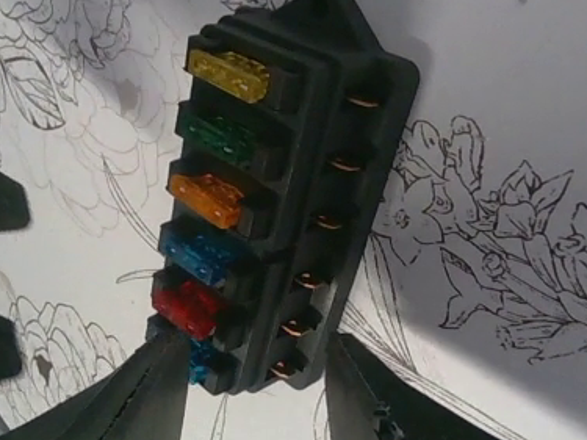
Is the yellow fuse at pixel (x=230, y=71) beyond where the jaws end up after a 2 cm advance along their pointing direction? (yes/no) Yes
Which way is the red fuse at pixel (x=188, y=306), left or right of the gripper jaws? left
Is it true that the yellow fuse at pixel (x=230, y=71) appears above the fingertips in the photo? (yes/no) Yes
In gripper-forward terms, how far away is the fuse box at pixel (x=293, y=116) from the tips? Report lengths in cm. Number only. 2.7
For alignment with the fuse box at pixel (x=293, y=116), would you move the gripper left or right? right
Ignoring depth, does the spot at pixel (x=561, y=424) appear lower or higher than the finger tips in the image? Lower
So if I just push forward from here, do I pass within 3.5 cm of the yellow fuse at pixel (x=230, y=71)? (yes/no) No
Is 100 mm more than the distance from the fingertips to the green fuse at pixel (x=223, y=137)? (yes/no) Yes
